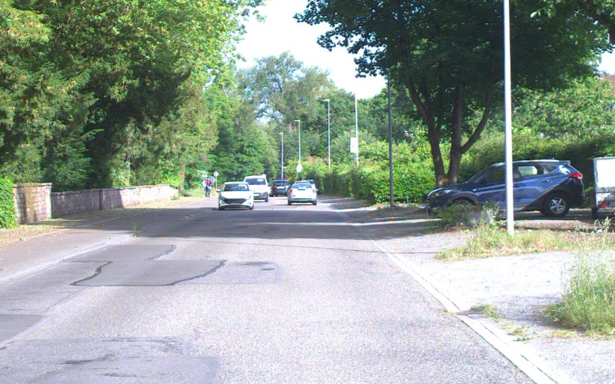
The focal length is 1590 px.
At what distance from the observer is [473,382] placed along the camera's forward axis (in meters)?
11.7

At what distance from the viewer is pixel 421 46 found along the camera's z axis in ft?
190

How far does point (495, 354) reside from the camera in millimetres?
13396

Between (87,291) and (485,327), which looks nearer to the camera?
(485,327)

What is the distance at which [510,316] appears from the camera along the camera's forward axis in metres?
16.8

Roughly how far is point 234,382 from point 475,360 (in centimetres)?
235

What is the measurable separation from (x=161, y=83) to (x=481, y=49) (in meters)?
19.4

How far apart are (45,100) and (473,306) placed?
32103mm

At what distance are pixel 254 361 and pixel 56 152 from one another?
46.6 meters

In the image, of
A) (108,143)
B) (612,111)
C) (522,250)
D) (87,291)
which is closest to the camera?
(87,291)

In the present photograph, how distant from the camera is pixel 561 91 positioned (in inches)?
2579

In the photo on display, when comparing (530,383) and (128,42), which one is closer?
(530,383)

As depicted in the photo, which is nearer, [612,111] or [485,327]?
[485,327]

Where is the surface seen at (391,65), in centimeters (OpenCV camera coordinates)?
(305, -461, 5827)

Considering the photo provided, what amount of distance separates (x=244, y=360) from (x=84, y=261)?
1535cm

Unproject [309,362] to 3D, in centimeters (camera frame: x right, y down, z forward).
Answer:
(2, 137, 1287)

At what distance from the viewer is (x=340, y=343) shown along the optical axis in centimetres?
1430

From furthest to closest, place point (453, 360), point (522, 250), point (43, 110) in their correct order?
point (43, 110) > point (522, 250) > point (453, 360)

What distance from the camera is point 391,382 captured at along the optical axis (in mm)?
11579

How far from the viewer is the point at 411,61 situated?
5870cm

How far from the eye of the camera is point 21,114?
161ft

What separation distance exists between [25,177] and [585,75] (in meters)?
19.8

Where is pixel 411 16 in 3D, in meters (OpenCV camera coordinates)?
(3.65, -6.15, 55.91)
